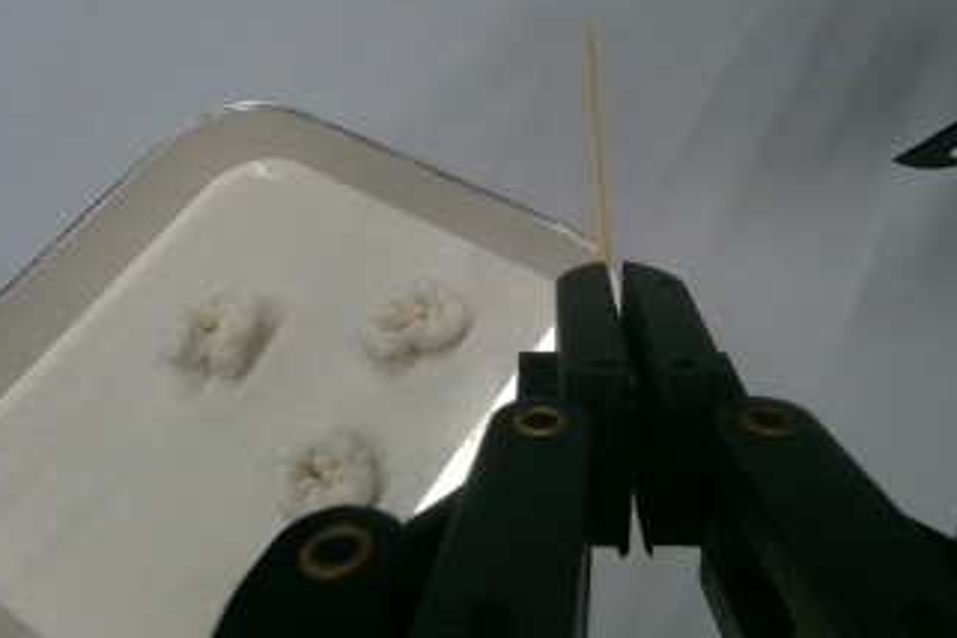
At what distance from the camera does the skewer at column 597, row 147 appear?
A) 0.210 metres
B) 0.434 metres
A
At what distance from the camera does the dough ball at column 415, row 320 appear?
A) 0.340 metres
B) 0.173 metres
B
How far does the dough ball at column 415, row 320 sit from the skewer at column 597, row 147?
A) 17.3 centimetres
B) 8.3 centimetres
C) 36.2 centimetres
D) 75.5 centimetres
B
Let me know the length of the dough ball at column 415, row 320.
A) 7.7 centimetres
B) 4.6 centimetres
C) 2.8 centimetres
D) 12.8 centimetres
C
